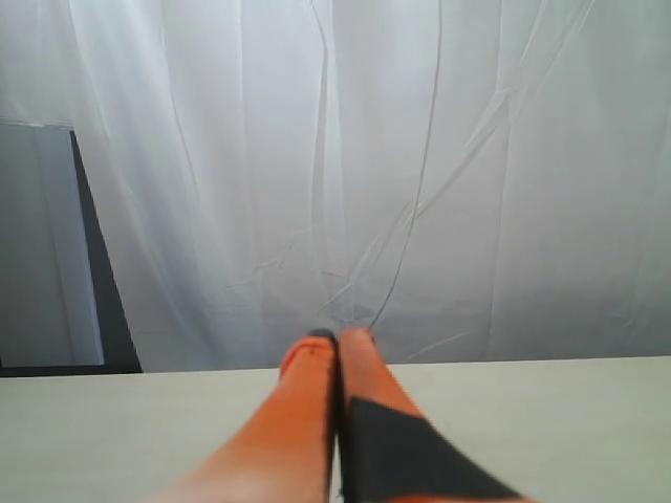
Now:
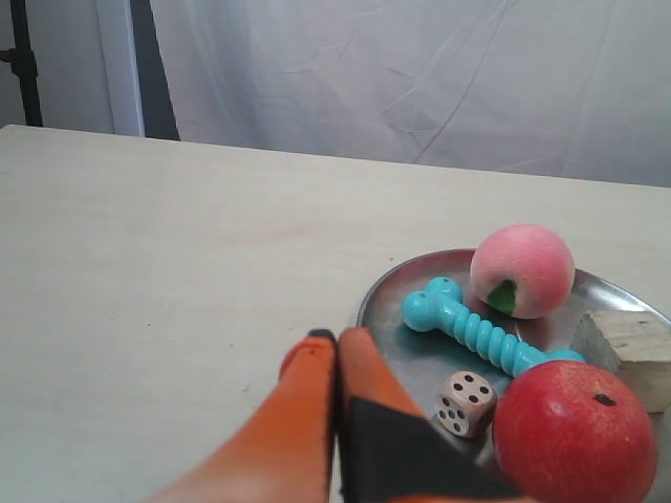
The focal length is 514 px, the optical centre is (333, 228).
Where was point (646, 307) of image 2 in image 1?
out of view
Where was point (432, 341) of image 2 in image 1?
out of view
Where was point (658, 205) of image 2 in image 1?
[570, 382]
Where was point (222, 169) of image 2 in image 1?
[178, 403]
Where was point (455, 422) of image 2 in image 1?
out of view
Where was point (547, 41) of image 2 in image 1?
[453, 239]
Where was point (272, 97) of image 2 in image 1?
[221, 306]
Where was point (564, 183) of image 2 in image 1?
[488, 368]
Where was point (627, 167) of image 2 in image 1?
[543, 330]
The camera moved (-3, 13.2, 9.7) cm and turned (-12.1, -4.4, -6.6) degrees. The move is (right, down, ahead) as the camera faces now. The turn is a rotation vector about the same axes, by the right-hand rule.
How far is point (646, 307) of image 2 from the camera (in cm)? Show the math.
Match in image 1: out of view, so can't triangulate
Estimated depth ~ 42.9 cm
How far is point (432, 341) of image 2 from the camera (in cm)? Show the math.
Match in image 1: out of view, so can't triangulate
Estimated depth ~ 39.8 cm
